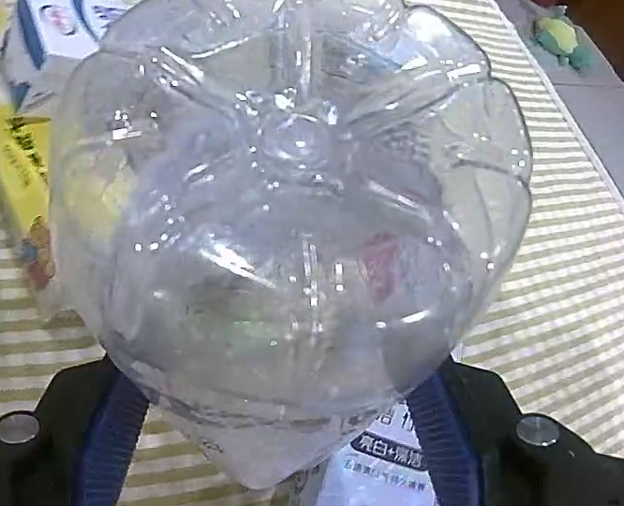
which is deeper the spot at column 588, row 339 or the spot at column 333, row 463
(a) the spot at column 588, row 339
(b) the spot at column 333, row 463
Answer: (a) the spot at column 588, row 339
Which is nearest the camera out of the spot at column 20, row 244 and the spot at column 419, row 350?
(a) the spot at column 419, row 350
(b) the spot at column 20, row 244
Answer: (a) the spot at column 419, row 350
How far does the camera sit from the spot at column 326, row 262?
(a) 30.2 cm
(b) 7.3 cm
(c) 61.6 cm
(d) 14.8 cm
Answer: (b) 7.3 cm
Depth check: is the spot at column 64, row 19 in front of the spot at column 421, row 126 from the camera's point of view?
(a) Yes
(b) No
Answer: (b) No
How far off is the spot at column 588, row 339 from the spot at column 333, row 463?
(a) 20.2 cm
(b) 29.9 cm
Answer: (a) 20.2 cm
